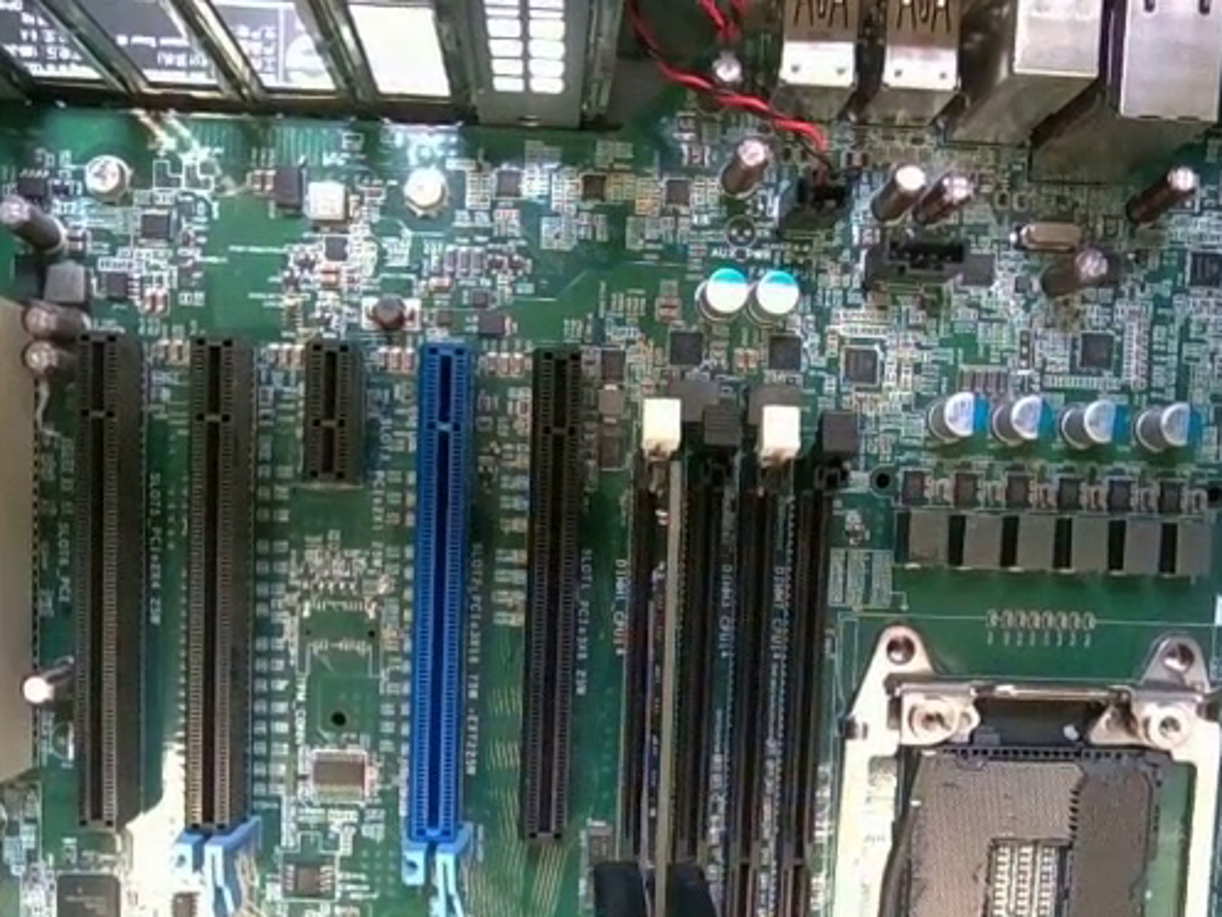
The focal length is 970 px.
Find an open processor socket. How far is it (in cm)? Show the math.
Location: (1033, 886)
Opposite edges: (836, 840), (1213, 851)
Size in pixels = √((1213 − 836)² + (851 − 840)²) = 377 px
Actual size ≈ 7.7 cm
Distance = focal length × actual size ÷ size in pixels = 970 × 7.7 ÷ 377 = 19.8 cm
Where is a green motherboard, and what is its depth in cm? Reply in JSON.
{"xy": [358, 666], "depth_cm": 18.5}
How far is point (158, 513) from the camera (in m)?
0.18
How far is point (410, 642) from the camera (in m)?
0.18
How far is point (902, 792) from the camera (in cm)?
18.8
